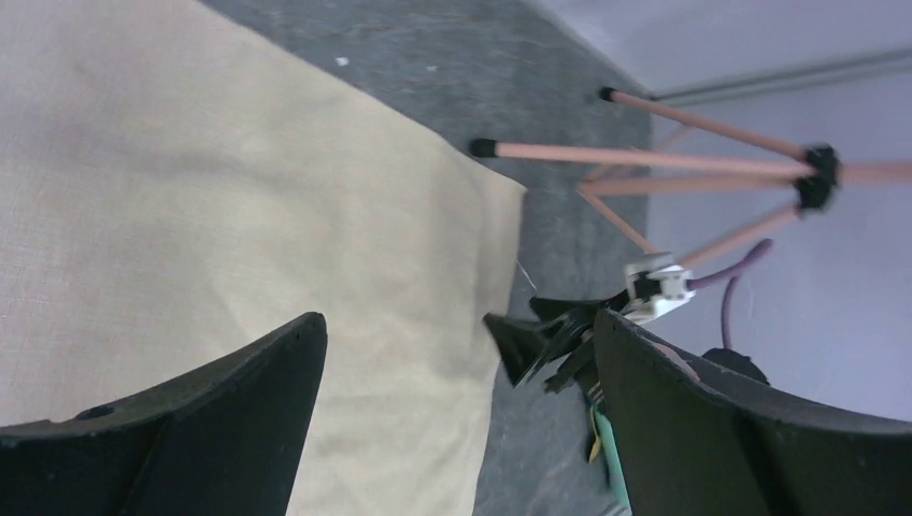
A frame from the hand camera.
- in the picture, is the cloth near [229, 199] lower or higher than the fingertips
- The cloth near [229, 199] is higher in the picture.
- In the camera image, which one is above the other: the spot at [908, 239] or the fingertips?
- The spot at [908, 239] appears above the fingertips in the camera image.
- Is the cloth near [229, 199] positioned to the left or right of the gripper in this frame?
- That's left.
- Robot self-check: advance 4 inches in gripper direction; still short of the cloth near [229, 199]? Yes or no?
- Yes.
